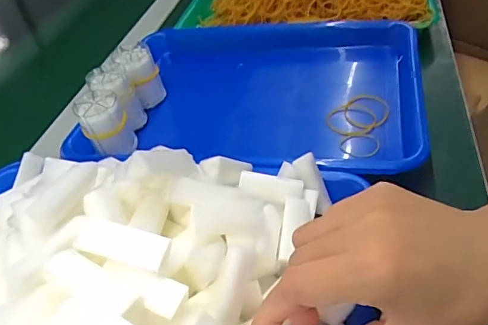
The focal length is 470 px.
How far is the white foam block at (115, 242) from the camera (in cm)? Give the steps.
Endpoints: (78, 231), (165, 257)
Physical size ≈ 4.8 cm
Size in pixels = √((165 − 78)² + (257 − 231)²) = 91 px
Depth = focal length × physical size / size in pixels = 470 × 4.8 / 91 = 24.8 cm
